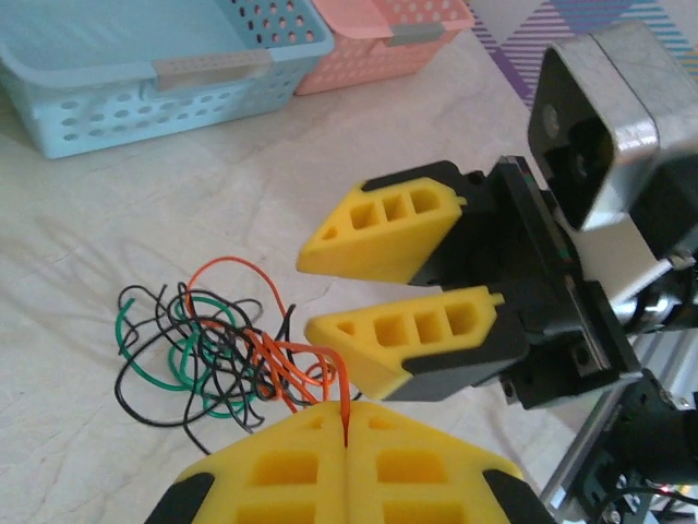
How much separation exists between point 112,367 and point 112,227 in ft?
0.292

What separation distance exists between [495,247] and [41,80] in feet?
0.724

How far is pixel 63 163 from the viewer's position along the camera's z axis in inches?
10.78

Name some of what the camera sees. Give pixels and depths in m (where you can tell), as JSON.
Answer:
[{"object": "knot", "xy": [203, 350], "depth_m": 0.266}, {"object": "orange cable", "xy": [327, 366]}]

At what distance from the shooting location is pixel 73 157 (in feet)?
0.911

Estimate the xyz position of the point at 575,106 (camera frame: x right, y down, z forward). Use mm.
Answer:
(60, -40, 109)

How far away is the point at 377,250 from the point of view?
0.166m

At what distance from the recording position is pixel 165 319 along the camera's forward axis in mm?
266

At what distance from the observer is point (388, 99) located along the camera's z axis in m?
0.457

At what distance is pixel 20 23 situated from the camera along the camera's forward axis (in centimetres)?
29.2

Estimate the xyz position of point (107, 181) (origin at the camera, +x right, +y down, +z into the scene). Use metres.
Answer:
(-0.156, -0.054, 0.282)

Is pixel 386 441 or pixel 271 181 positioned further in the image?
pixel 271 181

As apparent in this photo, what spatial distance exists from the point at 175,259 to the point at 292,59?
158mm

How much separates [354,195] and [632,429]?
39.7cm

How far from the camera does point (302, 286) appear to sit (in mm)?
321

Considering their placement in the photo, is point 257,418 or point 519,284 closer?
point 519,284

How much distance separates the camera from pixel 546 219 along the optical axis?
0.155m

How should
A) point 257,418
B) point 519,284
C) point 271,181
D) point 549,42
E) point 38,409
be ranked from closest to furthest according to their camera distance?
point 519,284
point 38,409
point 257,418
point 271,181
point 549,42
